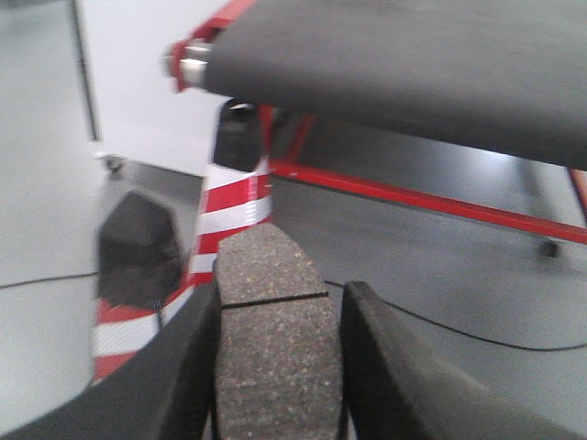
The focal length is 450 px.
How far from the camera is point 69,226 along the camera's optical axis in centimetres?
157.7

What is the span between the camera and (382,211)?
1761 millimetres

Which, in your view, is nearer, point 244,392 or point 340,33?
point 244,392

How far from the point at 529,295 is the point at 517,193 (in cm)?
48.6

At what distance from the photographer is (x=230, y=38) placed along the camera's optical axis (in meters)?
0.878

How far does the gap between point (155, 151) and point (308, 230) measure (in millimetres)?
648

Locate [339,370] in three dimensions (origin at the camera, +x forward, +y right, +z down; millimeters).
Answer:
(113, 14, 43)

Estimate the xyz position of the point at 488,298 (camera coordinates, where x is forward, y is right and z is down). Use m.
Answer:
(1.477, 0.672, 0.318)

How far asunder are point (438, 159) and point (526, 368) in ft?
3.109

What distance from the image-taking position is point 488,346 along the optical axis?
1341mm

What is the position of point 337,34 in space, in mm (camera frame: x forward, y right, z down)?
(893, 111, -329)

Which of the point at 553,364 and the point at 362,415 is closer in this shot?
the point at 362,415

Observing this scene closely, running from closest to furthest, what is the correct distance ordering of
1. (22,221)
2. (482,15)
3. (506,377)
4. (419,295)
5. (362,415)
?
(362,415) < (482,15) < (506,377) < (419,295) < (22,221)

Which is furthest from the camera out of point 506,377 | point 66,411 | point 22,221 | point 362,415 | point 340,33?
point 22,221

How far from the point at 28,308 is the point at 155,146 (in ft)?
2.264

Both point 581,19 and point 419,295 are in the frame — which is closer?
point 581,19

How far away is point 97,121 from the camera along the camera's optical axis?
167.4 cm

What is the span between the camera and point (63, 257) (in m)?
1.466

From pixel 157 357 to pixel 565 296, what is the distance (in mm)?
1736

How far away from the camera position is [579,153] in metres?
0.708

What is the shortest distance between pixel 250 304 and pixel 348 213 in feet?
5.386

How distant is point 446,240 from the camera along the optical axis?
1659 millimetres

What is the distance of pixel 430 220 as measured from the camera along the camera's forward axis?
1.734 metres
